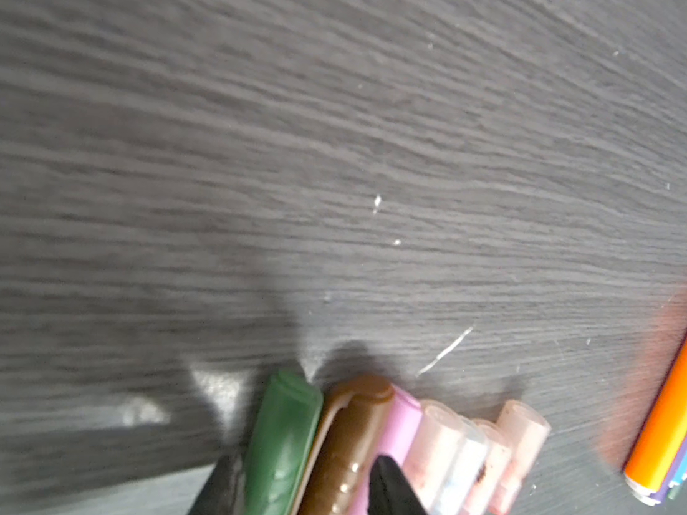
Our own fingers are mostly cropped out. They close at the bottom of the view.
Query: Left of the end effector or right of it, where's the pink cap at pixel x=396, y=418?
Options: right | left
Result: right
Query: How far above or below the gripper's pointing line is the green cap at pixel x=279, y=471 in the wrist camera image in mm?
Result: Up 2 millimeters
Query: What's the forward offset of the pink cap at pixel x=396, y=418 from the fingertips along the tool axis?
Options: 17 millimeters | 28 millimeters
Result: 17 millimeters
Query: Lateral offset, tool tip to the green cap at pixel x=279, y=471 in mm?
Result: Left 5 millimeters
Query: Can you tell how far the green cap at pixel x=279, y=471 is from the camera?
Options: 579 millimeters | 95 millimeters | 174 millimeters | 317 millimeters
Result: 95 millimeters
